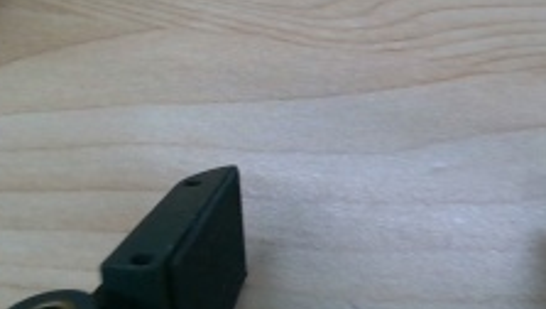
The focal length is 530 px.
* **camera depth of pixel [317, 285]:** 109mm.
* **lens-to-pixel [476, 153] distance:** 117mm.
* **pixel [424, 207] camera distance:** 113mm.
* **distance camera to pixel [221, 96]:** 134mm.
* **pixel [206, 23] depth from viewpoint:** 145mm.
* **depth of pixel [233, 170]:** 95mm.
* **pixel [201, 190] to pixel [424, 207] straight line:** 51mm.
